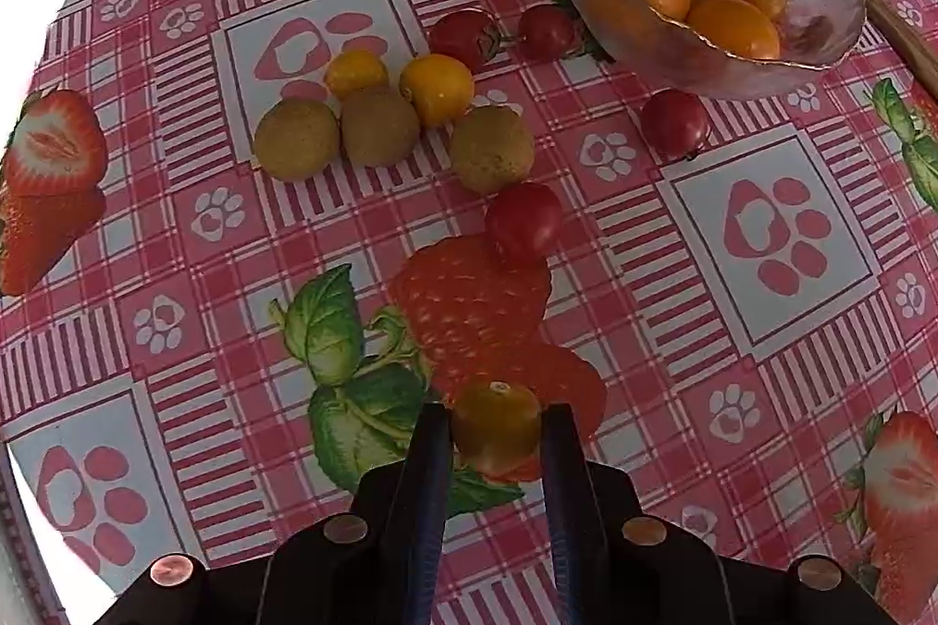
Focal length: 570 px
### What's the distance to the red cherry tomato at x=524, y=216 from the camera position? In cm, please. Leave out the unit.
16.1

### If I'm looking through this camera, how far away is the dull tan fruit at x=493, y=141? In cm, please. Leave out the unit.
16.3

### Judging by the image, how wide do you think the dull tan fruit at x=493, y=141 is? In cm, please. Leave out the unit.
2.5

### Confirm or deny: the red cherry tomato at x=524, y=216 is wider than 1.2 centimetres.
Yes

